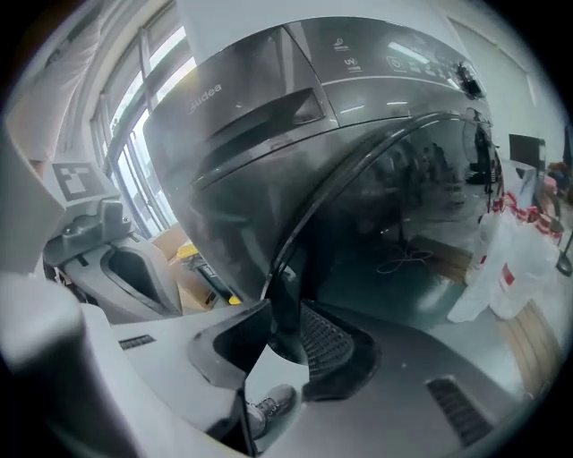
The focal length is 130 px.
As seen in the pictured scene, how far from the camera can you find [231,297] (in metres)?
0.929

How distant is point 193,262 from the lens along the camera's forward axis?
29.48 inches

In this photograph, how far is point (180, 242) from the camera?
1020 mm

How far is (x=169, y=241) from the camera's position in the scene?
3.110ft

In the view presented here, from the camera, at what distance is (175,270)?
81.8 cm

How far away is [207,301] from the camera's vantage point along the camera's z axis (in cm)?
95.7

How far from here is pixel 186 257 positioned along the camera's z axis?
0.757 m

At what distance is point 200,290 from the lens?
93.1 centimetres

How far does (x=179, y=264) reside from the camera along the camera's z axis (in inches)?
32.50
